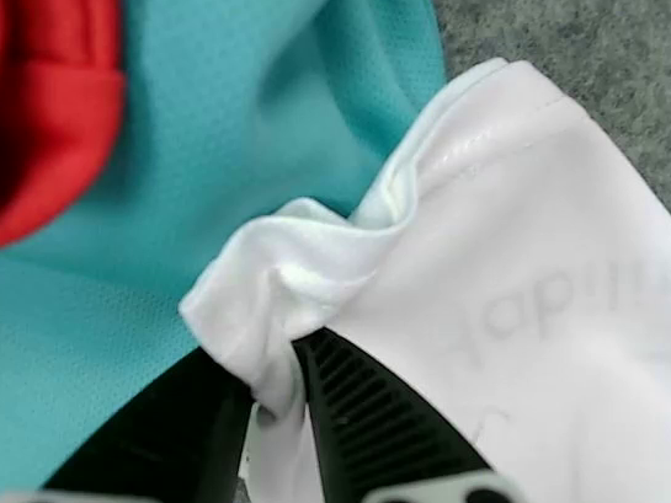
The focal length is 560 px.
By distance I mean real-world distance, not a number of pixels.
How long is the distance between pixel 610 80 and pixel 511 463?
0.356 feet

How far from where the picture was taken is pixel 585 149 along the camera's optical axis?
14.2 centimetres

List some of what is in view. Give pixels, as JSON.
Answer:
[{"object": "smooth teal mesh shirt", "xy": [235, 86]}, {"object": "bright red cloth shirt", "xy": [12, 60]}]

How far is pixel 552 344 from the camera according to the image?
6.30 inches

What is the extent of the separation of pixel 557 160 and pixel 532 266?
2.8 cm

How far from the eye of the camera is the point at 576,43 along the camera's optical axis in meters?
0.15

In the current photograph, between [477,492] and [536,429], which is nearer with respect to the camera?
[477,492]

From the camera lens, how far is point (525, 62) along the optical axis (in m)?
0.13

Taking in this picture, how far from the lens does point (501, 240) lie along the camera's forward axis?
0.480 ft

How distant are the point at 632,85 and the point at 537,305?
0.06 meters

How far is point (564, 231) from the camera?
150 millimetres

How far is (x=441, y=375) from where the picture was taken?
155mm

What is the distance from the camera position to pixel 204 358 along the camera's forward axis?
114 millimetres

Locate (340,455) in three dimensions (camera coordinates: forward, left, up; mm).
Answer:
(90, -1, -32)

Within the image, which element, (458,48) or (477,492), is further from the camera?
(458,48)

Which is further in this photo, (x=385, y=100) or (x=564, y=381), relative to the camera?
(x=564, y=381)

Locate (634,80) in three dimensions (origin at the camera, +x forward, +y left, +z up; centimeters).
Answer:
(15.2, -7.9, 4.5)

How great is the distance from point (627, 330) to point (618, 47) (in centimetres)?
7.6
